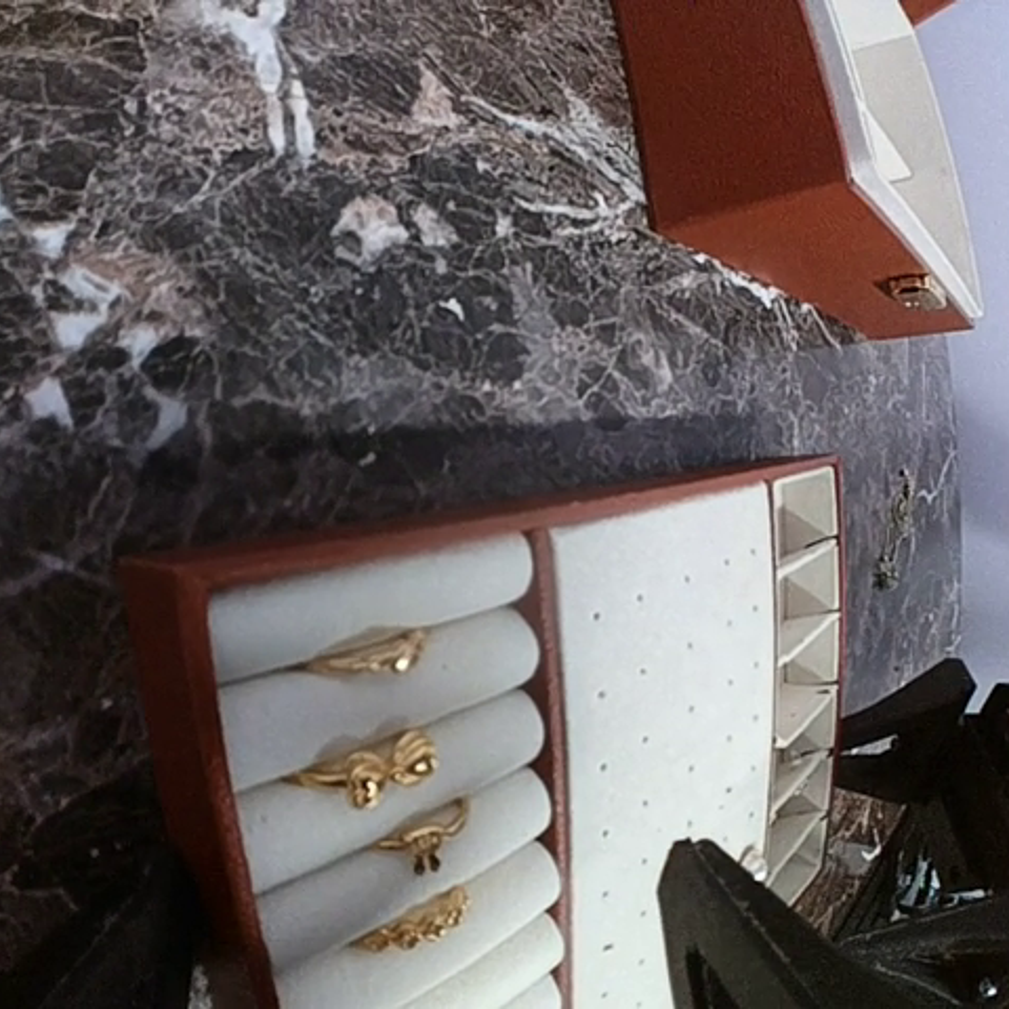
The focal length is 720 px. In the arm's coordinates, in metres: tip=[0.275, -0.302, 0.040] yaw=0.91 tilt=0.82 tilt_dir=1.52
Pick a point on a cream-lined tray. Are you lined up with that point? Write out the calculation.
Cream-lined tray: pixel (587, 682)
Going straight down, the gripper lands at: (409, 878)
Error right in the image ≈ 0.040 m
Error up in the image ≈ 0.023 m
Image right, in the arm's axes = (cos(yaw), sin(yaw)) = (cos(0.91), sin(0.91)) = (0.614, 0.790)
Image up, in the arm's axes = (-sin(yaw), cos(yaw)) = (-0.790, 0.614)
Move = error right * image right + error up * image up = 0.040 * (0.614, 0.790) + 0.023 * (-0.790, 0.614) = (0.006, 0.046) m
Target = tip + move = (0.275, -0.302) + (0.006, 0.046) = (0.281, -0.256) m
Distance to move = sqrt(0.006^2 + 0.046^2) = 0.046 m
Lined up (within 0.02 m)? 0.046 >= 0.02, so no
